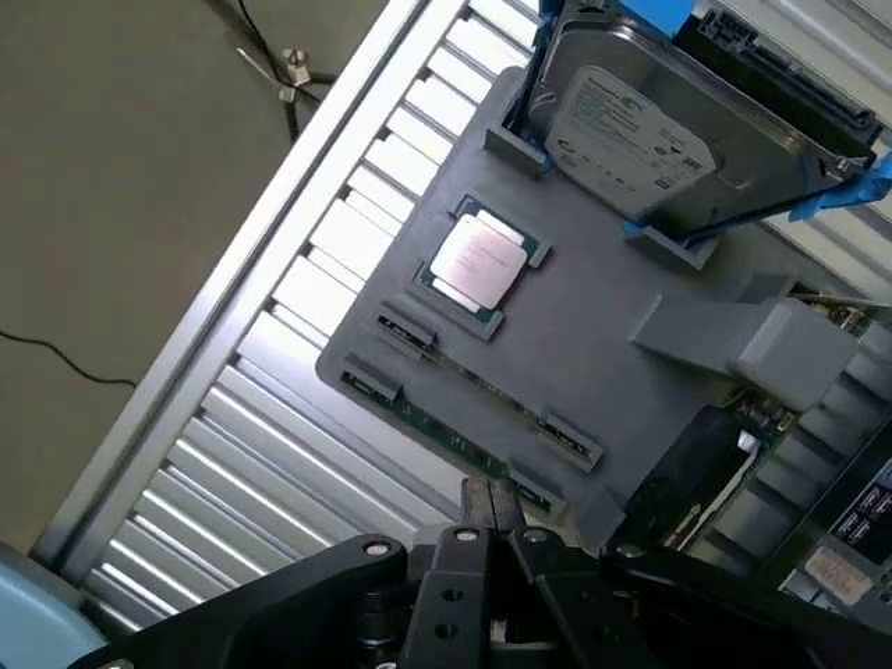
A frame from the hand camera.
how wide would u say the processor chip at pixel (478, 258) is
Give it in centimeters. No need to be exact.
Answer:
Roughly 4 centimeters.
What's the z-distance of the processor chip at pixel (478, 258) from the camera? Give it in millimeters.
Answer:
295 millimeters or so.
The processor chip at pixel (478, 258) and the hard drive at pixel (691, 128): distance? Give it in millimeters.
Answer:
Around 133 millimeters.
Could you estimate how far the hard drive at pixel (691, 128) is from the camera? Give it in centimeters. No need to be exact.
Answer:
I'd say 18 centimeters.
